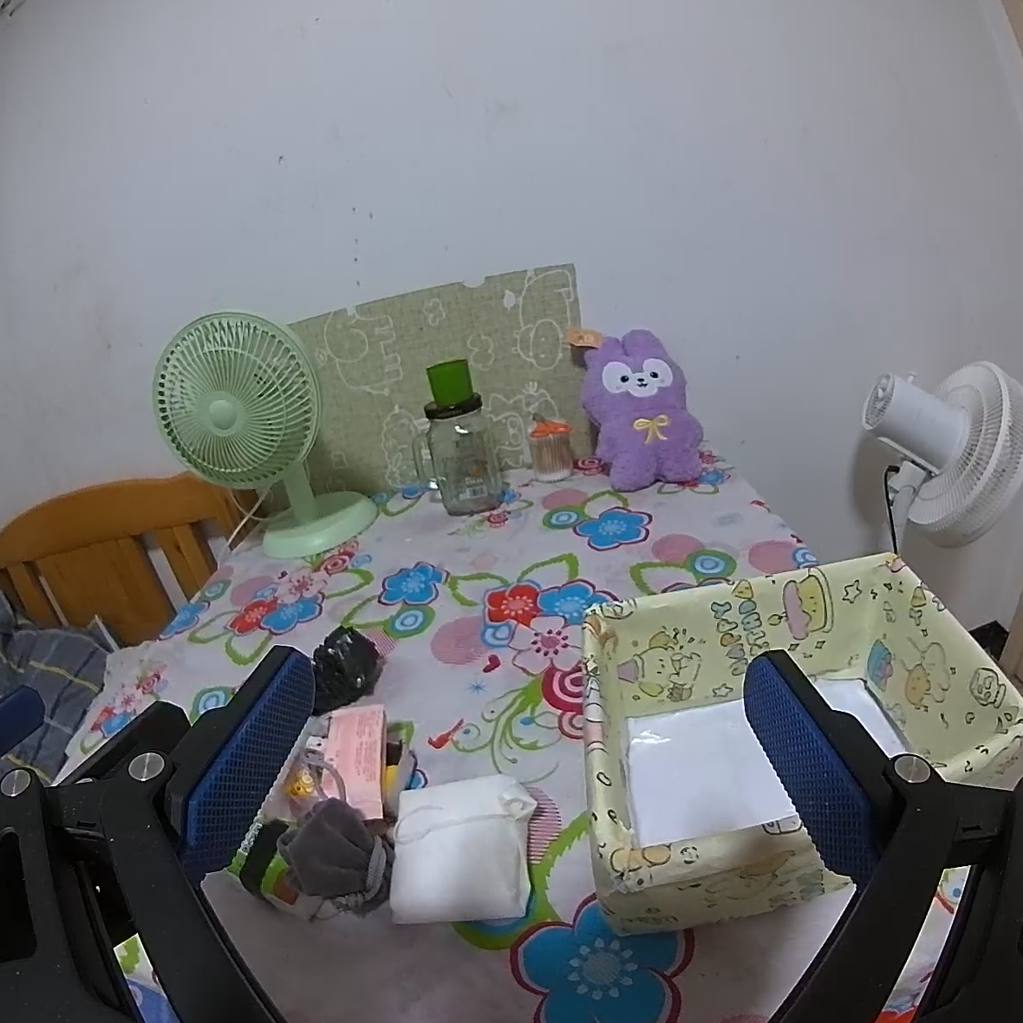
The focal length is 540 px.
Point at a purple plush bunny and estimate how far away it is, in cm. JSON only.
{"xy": [635, 387], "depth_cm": 64.4}
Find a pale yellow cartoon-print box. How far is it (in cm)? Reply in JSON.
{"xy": [862, 619], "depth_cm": 27.6}
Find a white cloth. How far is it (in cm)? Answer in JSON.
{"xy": [457, 834], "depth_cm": 23.9}
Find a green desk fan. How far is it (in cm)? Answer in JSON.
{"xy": [236, 392], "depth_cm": 51.1}
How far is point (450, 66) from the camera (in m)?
0.554
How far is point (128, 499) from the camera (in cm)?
75.9
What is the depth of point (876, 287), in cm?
67.4
